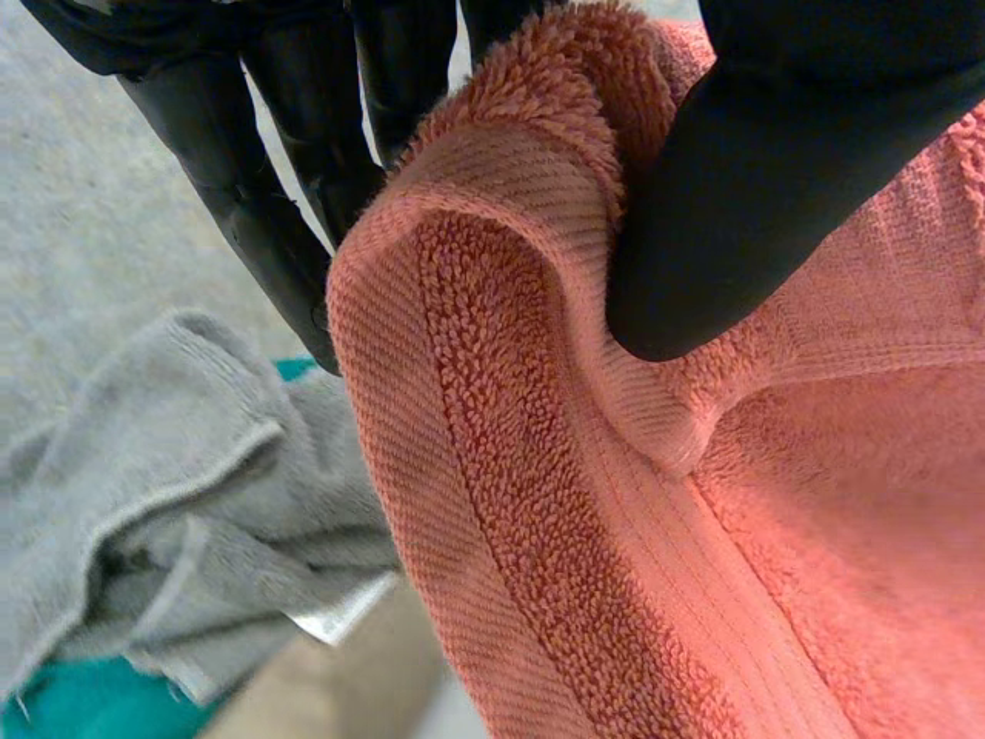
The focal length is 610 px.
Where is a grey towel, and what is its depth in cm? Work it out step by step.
Position in the image: (196, 507)
Edges: (198, 314), (198, 699)
Size in pixels = 699 − 314 = 385 px
Physical size ≈ 18.0 cm
Distance = focal length × physical size ÷ size in pixels = 610 × 18.0 ÷ 385 = 28.5 cm
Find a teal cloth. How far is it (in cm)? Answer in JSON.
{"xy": [94, 699], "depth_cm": 23.8}
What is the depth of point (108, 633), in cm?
26.6
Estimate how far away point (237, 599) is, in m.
0.262
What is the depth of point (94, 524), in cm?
25.7
